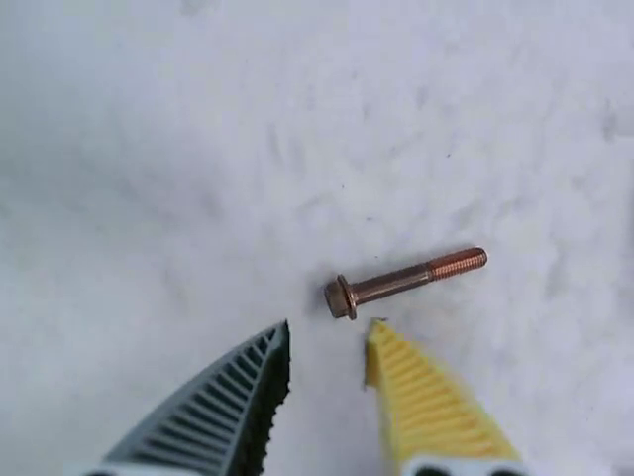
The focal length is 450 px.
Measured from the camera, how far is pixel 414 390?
0.095m

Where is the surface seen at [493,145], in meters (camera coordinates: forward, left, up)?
(0.185, -0.076, 0.036)

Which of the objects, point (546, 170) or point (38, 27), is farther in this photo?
point (546, 170)

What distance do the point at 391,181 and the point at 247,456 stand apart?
0.125 metres

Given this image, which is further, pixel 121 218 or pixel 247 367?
pixel 121 218

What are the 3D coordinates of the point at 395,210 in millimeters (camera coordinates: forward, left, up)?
(188, -37, 9)

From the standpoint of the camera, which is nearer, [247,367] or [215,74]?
[247,367]

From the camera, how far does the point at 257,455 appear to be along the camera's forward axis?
0.307 ft

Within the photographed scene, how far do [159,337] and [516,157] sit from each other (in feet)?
0.551

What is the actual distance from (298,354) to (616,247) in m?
0.149

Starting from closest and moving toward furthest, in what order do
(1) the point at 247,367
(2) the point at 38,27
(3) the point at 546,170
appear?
(1) the point at 247,367, (2) the point at 38,27, (3) the point at 546,170

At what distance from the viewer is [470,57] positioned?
17.5 centimetres

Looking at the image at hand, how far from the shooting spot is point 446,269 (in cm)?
18.0

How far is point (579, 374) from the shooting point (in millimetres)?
214

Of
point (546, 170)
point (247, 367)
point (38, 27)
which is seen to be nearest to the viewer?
point (247, 367)

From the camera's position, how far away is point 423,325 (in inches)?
7.96

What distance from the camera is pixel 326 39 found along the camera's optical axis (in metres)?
0.169

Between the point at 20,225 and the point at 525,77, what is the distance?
0.679 ft

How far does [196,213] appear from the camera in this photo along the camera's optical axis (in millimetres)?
181

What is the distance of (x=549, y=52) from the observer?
6.98 inches

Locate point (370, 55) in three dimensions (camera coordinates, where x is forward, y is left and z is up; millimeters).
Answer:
(172, -24, 67)

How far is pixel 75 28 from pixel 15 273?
0.098 meters

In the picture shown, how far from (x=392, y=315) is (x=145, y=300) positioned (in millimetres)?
107
